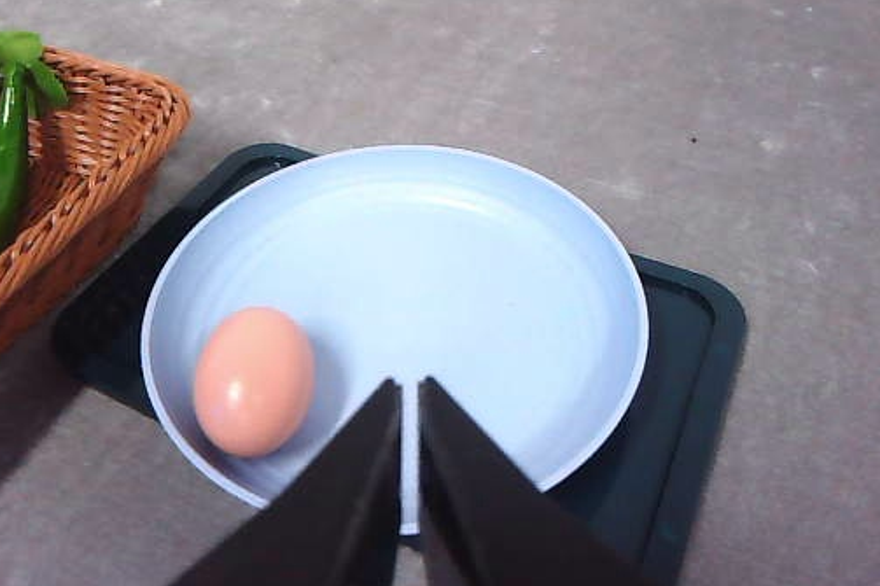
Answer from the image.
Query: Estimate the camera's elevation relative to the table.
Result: roughly 0.273 m
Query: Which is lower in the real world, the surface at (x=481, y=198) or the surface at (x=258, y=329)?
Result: the surface at (x=481, y=198)
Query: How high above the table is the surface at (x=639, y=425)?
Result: roughly 0.000 m
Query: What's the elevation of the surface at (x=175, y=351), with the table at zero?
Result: roughly 0.023 m
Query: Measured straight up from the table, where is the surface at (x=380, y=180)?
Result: roughly 0.021 m
